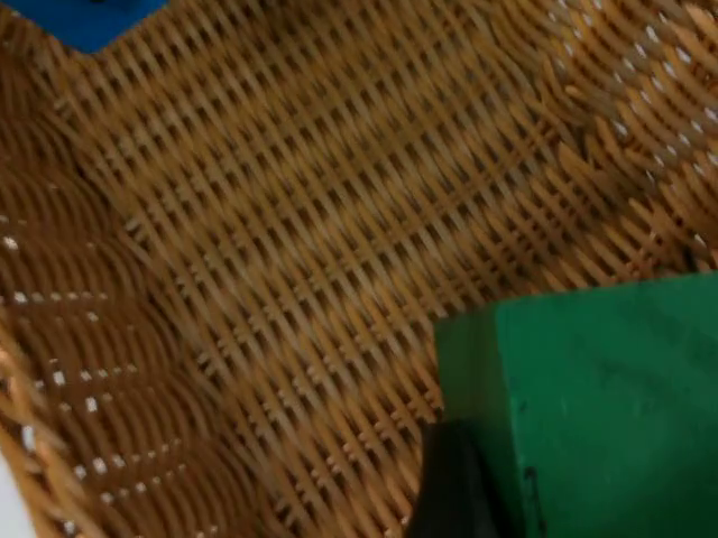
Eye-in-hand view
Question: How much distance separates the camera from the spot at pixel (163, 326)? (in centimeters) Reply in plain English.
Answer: The distance between the lens and the spot at pixel (163, 326) is 20 centimeters.

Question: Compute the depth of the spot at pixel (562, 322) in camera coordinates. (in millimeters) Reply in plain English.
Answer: The camera sees the spot at pixel (562, 322) at a depth of 86 millimeters.

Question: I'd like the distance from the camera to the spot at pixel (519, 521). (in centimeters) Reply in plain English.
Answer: From where the picture was taken, the spot at pixel (519, 521) is about 8 centimeters away.

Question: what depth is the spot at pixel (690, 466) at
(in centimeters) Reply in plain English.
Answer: The z-distance from the camera to the spot at pixel (690, 466) is 8 centimeters.

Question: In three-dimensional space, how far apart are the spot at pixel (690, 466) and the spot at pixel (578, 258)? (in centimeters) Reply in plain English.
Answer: From the spot at pixel (690, 466) to the spot at pixel (578, 258) it is 12 centimeters.

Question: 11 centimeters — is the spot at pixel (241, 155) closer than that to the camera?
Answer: no

